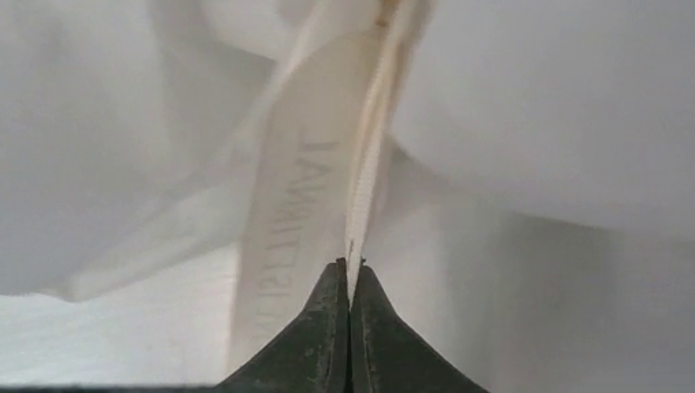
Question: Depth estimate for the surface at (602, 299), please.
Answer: Approx. 0.171 m

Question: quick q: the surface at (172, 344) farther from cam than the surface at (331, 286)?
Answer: Yes

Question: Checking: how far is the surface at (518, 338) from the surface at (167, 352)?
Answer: Approx. 0.123 m

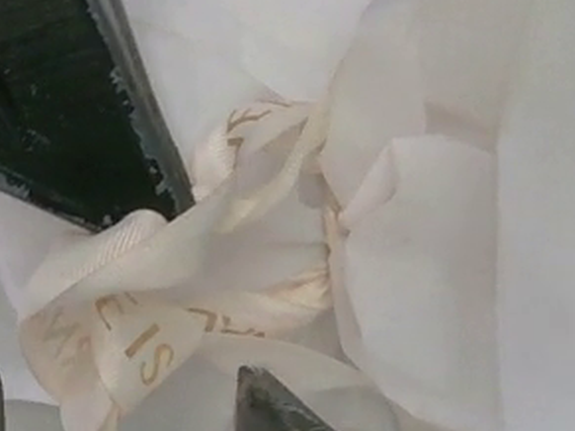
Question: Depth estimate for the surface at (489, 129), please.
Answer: Approx. 0.168 m

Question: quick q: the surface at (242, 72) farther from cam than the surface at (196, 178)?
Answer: Yes

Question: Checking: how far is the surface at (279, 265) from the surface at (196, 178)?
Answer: Approx. 0.032 m

